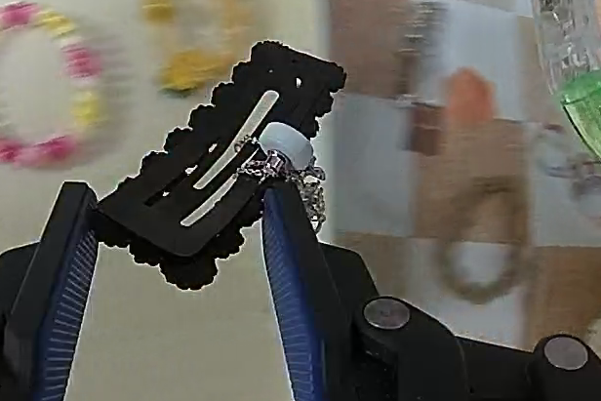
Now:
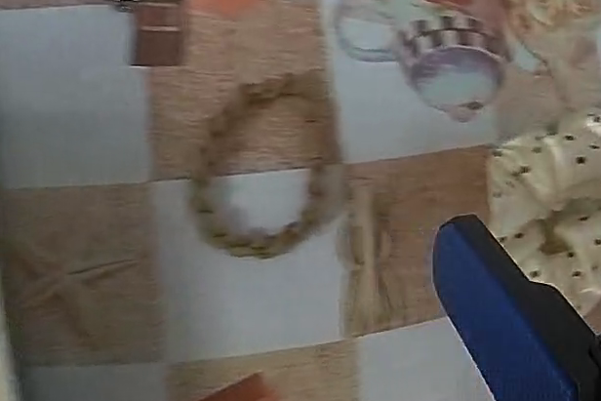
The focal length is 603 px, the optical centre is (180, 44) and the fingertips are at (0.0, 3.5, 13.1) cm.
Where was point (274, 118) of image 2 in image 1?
[493, 205]
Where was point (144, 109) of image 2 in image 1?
[412, 184]
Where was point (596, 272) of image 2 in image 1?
out of view
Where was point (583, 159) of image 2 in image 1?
out of view
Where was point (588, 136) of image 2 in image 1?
out of view
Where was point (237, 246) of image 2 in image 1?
[462, 292]
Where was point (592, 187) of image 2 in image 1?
out of view
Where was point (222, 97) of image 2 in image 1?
[462, 184]
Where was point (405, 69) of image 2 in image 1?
[571, 185]
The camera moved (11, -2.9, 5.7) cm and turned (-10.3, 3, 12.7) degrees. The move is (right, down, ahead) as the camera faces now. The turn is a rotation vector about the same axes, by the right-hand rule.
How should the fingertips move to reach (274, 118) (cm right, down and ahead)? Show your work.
Match in image 1: (493, 205)
Lens distortion: too large to triangulate
Depth by eye ≈ 20.7 cm
Right of the camera = (x − centre x) × depth ÷ focal length = (274 − 180) × 20.7 ÷ 603 = 3.2 cm
Down from the camera = (y − centre y) × depth ÷ focal length = (118 − 44) × 20.7 ÷ 603 = 2.5 cm
Offset = (right, down, depth) − fingertips = (3.2, 2.5, 20.7) − (0.0, 3.5, 13.1) = (3.2, -1.0, 7.6) cm
If I closed now, would that point be between the fingertips? no
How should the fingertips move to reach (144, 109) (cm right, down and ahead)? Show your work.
Match in image 1: (412, 184)
Lens distortion: too large to triangulate
Depth by eye ≈ 20.6 cm
Right of the camera = (x − centre x) × depth ÷ focal length = (144 − 180) × 20.6 ÷ 603 = -1.2 cm
Down from the camera = (y − centre y) × depth ÷ focal length = (109 − 44) × 20.6 ÷ 603 = 2.2 cm
Offset = (right, down, depth) − fingertips = (-1.2, 2.2, 20.6) − (0.0, 3.5, 13.1) = (-1.2, -1.3, 7.5) cm
If I closed now, would that point be between the fingertips? no
